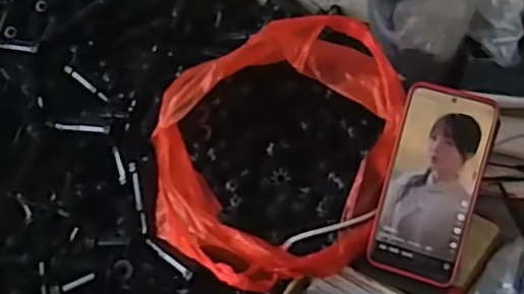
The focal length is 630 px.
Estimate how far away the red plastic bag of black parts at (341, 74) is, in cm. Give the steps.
Opposite edges: (272, 21), (270, 290)
Actual span across the line of sight ≈ 24.9 cm
Span in the image = √((272 − 270)² + (290 − 21)²) = 269 px
Distance from the camera = focal length × actual span ÷ span in the image = 630 × 24.9 ÷ 269 = 58.3 cm
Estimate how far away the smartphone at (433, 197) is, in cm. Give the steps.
Opposite edges: (459, 91), (408, 278)
Actual span across the line of sight ≈ 16.6 cm
Span in the image = √((459 − 408)² + (278 − 91)²) = 194 px
Distance from the camera = focal length × actual span ÷ span in the image = 630 × 16.6 ÷ 194 = 53.9 cm
